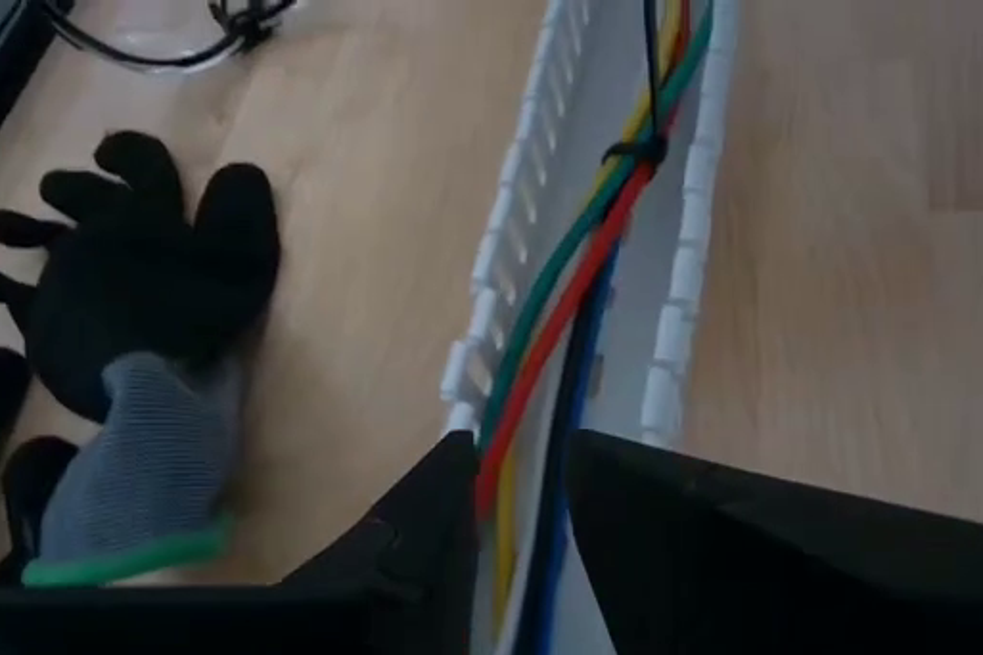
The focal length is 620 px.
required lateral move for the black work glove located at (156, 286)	Left
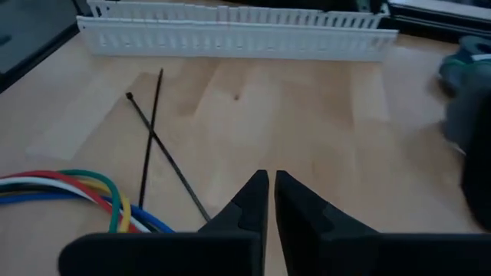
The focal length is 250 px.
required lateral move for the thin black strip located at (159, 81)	Left
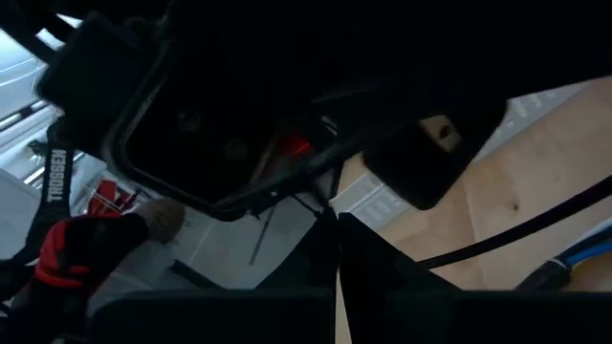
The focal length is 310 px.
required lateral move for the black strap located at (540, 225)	Right
